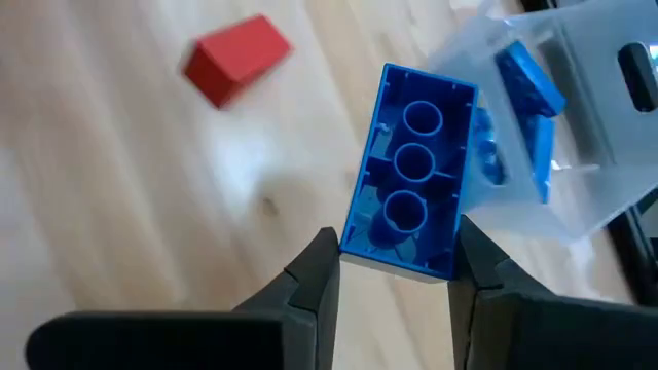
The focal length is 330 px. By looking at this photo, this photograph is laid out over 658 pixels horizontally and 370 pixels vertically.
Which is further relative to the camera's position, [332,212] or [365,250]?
[332,212]

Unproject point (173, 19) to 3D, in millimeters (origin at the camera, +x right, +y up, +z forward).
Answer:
(-89, 93, 184)

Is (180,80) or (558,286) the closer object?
(180,80)

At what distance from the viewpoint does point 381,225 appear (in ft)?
0.295

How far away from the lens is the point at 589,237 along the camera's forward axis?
0.320m

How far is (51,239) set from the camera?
0.149 meters

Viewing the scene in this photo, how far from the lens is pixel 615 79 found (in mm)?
269

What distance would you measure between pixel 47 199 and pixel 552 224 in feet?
0.823

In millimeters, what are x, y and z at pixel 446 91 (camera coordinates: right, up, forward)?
(35, 29, 103)

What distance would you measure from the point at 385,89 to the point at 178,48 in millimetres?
137

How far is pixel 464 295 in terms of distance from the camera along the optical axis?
0.240 feet

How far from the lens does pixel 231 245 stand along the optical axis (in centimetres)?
18.1

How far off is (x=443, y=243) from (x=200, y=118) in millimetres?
149

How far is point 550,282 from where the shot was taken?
0.288 meters

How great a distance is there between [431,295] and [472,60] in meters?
0.154

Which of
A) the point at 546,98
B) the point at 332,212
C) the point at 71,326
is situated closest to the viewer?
the point at 71,326

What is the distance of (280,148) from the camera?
0.201 meters

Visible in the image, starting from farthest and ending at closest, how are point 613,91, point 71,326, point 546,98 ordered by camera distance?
point 613,91 → point 546,98 → point 71,326

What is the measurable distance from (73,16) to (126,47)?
0.026 meters

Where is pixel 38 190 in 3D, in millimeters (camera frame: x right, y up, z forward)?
(-133, -2, 149)

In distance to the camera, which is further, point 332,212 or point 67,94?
point 332,212

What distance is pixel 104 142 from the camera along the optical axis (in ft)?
0.533

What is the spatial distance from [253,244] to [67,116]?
10.9 cm
